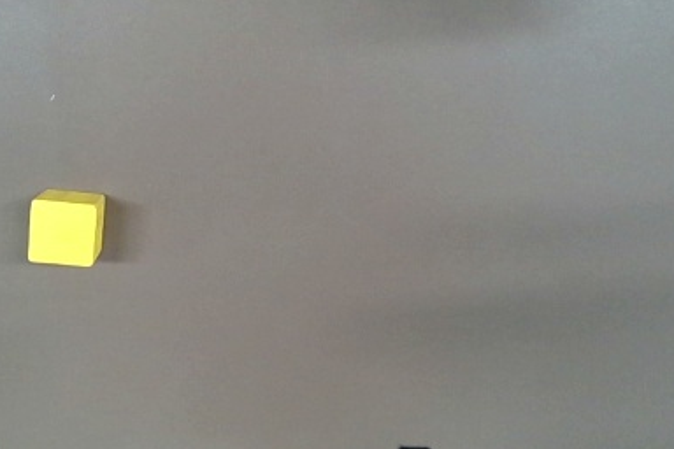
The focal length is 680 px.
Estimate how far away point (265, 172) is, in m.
0.562
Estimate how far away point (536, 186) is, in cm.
57.0
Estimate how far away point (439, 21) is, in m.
0.540
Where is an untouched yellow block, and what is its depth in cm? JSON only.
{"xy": [65, 218], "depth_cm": 51.8}
